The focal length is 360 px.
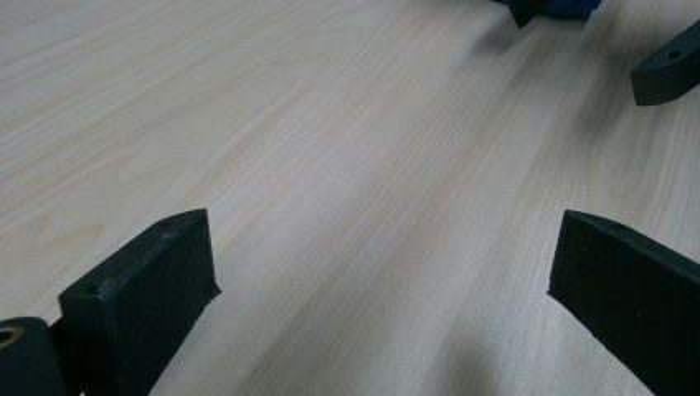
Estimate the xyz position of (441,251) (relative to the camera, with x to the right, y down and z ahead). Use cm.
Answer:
(3.5, 2.0, 13.7)

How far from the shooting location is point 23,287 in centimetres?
12.5

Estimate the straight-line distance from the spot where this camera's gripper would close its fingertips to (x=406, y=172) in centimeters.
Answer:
5.2

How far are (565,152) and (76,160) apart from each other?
0.225 meters

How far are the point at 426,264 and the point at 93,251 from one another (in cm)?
12.5

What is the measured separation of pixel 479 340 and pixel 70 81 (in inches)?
9.18

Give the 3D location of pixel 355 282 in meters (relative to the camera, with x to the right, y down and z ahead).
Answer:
(0.002, 0.030, 0.129)

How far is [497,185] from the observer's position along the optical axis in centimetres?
15.6

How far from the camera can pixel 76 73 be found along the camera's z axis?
0.195m

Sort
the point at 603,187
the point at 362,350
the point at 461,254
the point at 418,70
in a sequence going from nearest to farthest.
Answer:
1. the point at 362,350
2. the point at 461,254
3. the point at 603,187
4. the point at 418,70

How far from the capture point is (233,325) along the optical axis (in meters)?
0.119

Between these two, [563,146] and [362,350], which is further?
[563,146]

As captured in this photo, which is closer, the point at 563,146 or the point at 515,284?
the point at 515,284

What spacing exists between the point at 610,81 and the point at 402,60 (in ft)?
0.390

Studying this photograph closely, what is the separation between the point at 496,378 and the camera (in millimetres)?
111

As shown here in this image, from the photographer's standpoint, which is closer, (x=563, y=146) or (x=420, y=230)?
(x=420, y=230)

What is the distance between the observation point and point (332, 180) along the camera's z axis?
156mm

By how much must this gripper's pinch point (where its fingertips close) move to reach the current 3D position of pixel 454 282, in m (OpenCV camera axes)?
(0.028, 0.023, 0.016)

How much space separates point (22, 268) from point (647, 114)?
0.291 m

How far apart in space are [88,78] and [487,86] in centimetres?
21.8

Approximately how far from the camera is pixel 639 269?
0.218 feet

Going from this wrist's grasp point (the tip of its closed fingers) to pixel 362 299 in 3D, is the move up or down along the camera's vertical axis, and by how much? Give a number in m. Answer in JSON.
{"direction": "down", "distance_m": 0.028}

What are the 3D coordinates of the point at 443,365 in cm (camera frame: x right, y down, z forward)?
(3.0, 5.3, 11.3)

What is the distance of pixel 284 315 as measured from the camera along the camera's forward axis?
121mm

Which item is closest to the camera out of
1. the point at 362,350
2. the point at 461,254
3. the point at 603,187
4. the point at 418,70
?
the point at 362,350

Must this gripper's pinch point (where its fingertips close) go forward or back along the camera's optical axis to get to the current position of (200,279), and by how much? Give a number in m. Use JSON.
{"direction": "back", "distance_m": 0.028}

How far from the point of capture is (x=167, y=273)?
71 mm
